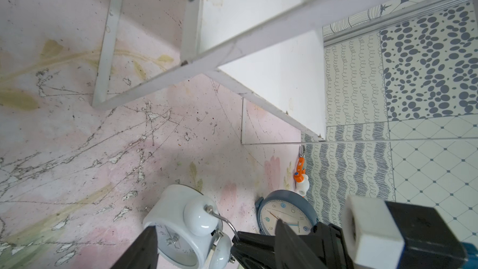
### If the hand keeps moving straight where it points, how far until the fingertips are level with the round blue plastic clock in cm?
21.7 centimeters.

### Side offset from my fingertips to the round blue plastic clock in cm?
14.3 centimeters to the right.

